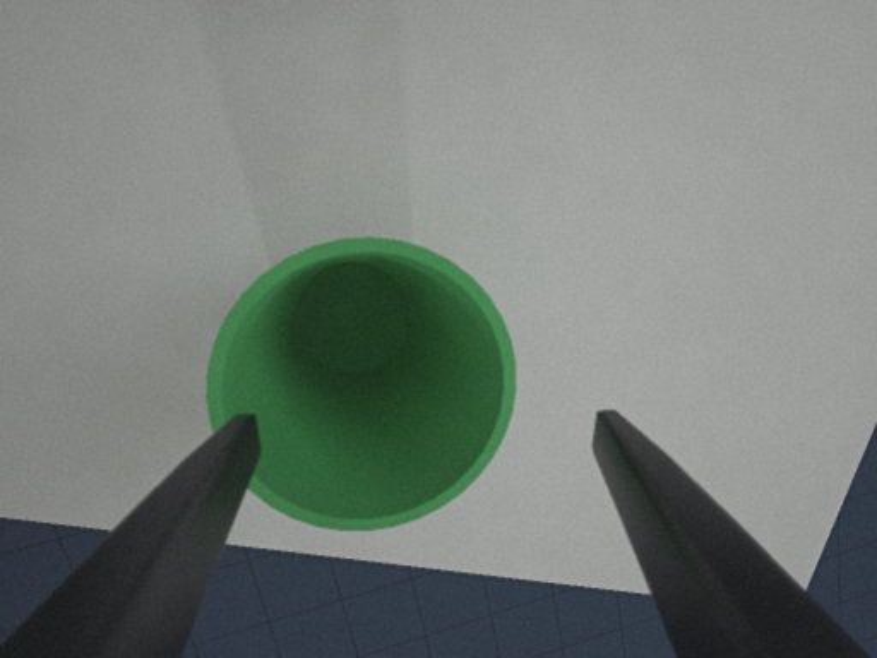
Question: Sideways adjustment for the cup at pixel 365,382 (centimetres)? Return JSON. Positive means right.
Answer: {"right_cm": -2.1}

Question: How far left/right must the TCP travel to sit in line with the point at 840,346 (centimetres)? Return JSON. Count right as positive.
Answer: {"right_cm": 18.4}

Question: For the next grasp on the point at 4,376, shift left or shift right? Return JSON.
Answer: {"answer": "left"}

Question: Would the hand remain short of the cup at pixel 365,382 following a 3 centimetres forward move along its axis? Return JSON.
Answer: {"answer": true}

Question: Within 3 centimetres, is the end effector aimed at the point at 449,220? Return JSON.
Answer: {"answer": true}

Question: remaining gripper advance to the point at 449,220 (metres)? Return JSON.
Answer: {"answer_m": 0.116}

